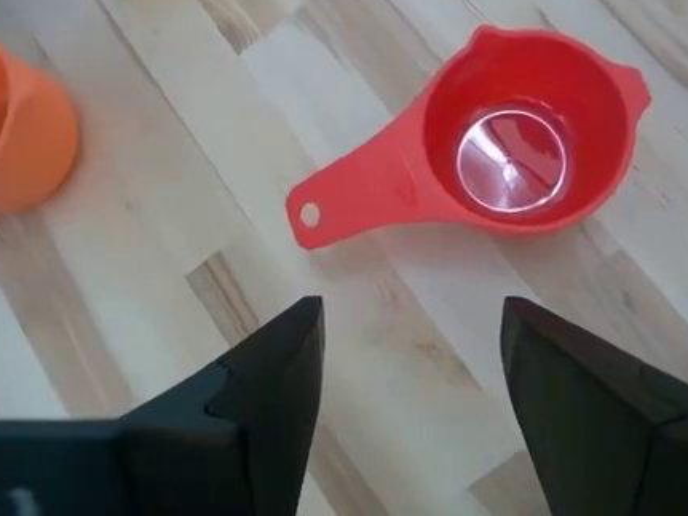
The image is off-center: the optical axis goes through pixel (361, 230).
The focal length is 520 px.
Describe the red cup's position with the gripper's fingertips as the reference point: three values x, y, z in inches, camera axes x right, y down, z forward. Answer: (2.0, -2.1, 5.1)
